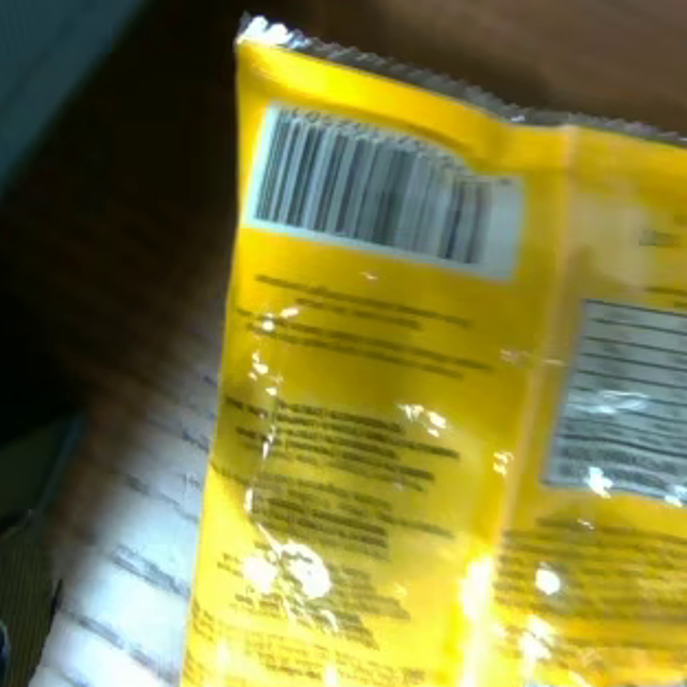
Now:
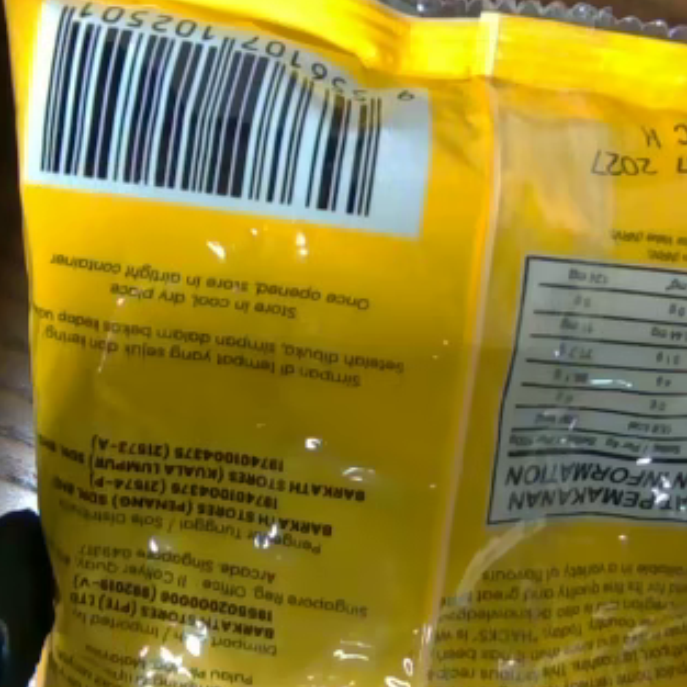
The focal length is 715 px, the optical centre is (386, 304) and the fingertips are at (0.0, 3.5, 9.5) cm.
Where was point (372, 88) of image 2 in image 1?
[482, 174]
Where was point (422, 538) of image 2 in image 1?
[495, 489]
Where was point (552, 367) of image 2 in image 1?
[596, 377]
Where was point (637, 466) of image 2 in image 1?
[659, 457]
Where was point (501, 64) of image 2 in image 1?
[574, 161]
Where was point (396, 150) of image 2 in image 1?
[498, 219]
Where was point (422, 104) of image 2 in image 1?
[517, 188]
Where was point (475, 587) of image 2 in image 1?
[530, 528]
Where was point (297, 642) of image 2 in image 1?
[403, 552]
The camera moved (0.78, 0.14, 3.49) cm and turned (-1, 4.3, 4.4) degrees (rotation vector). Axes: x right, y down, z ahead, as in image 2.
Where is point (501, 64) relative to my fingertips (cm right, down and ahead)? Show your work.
In image 1: (574, 161)
Lens distortion: small
Without the rotation = (574, 161) rotated by (1, -4.3, -4.4) degrees = (507, 139)
Parallax in y = 139 - 64 = 75 px
Pixels from centre = 139 - 304 = -165 px
Depth = (focal length · move down - pixels from centre · move ahead) / parallax = (715 · 0.14 - (-165) · 3.49) / 75 = (100.1 - (-575.85)) / 75 = 675.95 / 75 = 9.0 cm
Right of the camera = (x - centre x) · depth / focal length = (501 - 386) · 9.0 / 715 = 1.4 cm
Down from the camera = (y - centre y) · depth / focal length = (64 - 304) · 9.0 / 715 = -3.0 cm
Offset = (right, down, depth) - fingertips = (1.4, -3.0, 9.0) - (0.0, 3.5, 9.5) = (1.4, -6.5, -0.5) cm
Between the fingers? no
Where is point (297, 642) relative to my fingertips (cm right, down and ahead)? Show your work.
In image 1: (403, 552)
Lens distortion: small
Without the rotation = (403, 552) rotated by (1, -4.3, -4.4) degrees = (368, 538)
Parallax in y = 538 - 642 = -104 px
Pixels from centre = 538 - 304 = 234 px
Depth = (focal length · move down - pixels from centre · move ahead) / parallax = (715 · 0.14 - 234 · 3.49) / (-104) = (100.1 - 816.66) / (-104) = -716.56 / (-104) = 6.9 cm
Right of the camera = (x - centre x) · depth / focal length = (297 - 386) · 6.9 / 715 = -0.9 cm
Down from the camera = (y - centre y) · depth / focal length = (642 - 304) · 6.9 / 715 = 3.3 cm
Offset = (right, down, depth) - fingertips = (-0.9, 3.3, 6.9) - (0.0, 3.5, 9.5) = (-0.9, -0.2, -2.6) cm
Between the fingers? maybe
